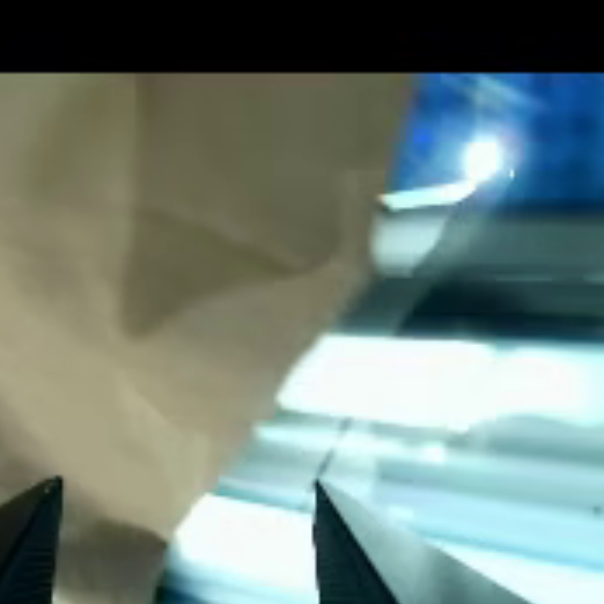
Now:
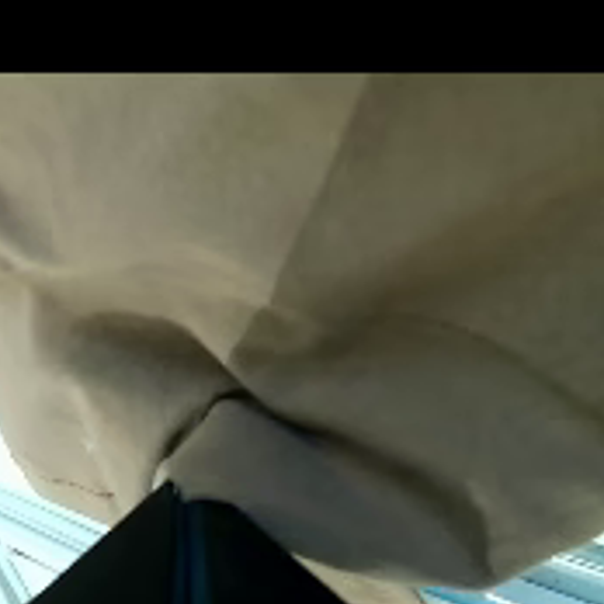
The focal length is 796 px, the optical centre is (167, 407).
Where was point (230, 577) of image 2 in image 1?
on the gripper
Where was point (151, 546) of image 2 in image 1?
on the gripper
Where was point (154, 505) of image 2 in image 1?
on the gripper
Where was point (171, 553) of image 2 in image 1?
on the gripper
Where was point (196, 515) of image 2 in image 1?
on the gripper
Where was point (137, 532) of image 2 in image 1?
on the gripper
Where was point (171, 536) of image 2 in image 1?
on the gripper
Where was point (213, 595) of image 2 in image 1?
on the gripper
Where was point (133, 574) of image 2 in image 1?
on the gripper
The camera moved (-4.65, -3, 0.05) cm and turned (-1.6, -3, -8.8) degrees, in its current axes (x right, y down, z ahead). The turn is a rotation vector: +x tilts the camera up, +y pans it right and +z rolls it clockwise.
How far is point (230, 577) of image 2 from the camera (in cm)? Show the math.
In image 1: it moves with the camera, so can't triangulate
Estimated depth: about 11.8 cm
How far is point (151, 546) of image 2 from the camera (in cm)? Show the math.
In image 1: it moves with the camera, so can't triangulate
Estimated depth: about 13.1 cm
